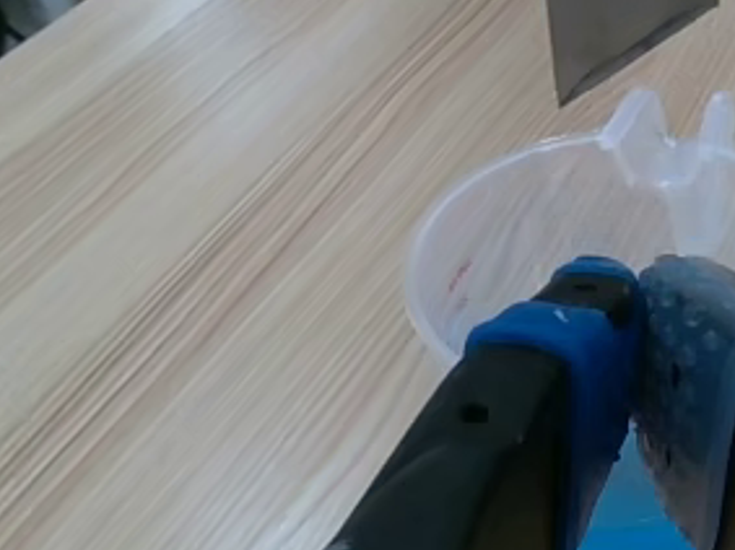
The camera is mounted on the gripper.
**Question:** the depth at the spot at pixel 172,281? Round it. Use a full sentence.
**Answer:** From the viewpoint of this photo, the spot at pixel 172,281 is 0.39m away.

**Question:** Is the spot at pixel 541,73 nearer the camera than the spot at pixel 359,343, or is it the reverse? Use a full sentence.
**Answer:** In the comparison between the spot at pixel 541,73 and the spot at pixel 359,343, the closer to the camera is the spot at pixel 359,343.

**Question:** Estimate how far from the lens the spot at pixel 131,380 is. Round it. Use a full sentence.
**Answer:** In this image, the depth of the spot at pixel 131,380 is roughly 0.35m.

